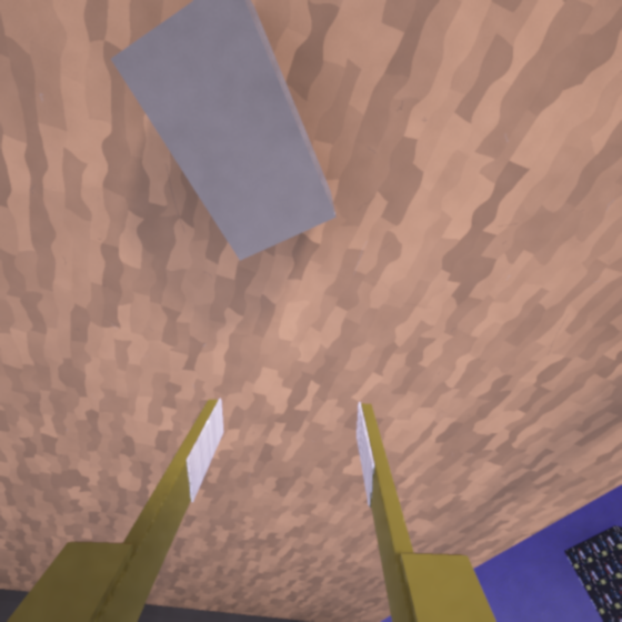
**Question:** Quick one: depth of the block near (x=230, y=122), in cm? No need to be exact.
**Answer:** The camera is 15 cm from the block near (x=230, y=122).

**Question:** I'd like to know the distance between the point at (x=236, y=47) and the block near (x=230, y=122). Measure in cm. No need to be exact.
**Answer:** Straight line: 3 cm.

**Question:** camera to the point at (x=236, y=47) distance pls
Measure in cm. No need to be exact.
**Answer:** It's about 13 cm away.

**Question:** Depth check: is the point at (x=595, y=298) in front of the point at (x=307, y=453) from the camera's point of view? Reply YES or NO.
**Answer:** YES

**Question:** What is the depth value of the point at (x=380, y=76), in cm? No need to be exact.
**Answer:** About 18 cm from the camera.

**Question:** Report the depth value at the point at (x=269, y=88). Measure in cm. No need to be exact.
**Answer:** 14 cm from the camera.

